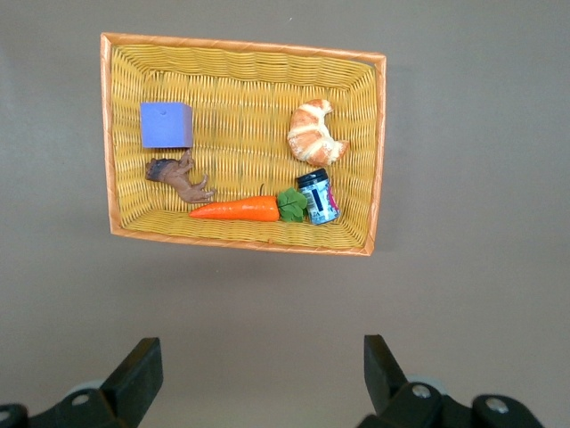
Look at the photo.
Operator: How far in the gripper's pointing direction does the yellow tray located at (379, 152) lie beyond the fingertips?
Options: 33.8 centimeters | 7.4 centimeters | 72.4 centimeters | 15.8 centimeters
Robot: 33.8 centimeters
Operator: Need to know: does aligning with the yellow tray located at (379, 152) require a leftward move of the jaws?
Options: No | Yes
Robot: No
